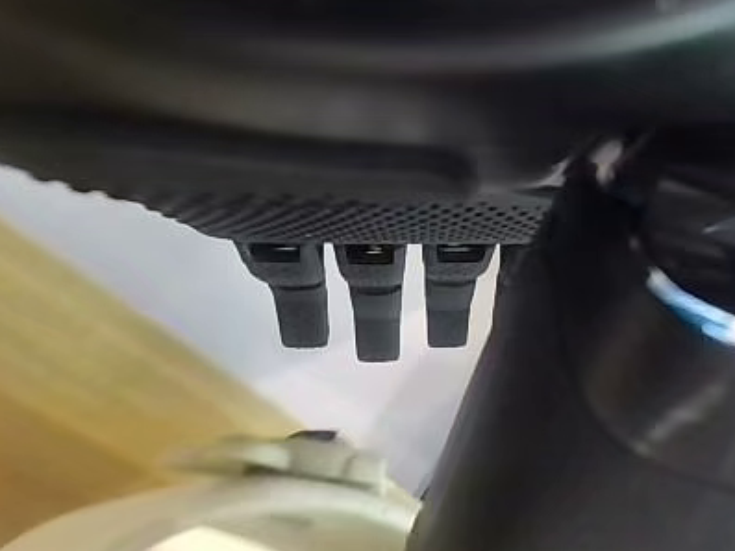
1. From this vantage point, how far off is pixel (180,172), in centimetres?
6.9 centimetres
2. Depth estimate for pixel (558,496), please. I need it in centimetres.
6.3 centimetres
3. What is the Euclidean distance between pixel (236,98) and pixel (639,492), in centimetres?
5.9 centimetres
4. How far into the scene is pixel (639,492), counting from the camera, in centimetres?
5.8 centimetres
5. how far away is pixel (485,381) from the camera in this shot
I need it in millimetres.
73 millimetres
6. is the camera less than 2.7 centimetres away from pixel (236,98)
nope
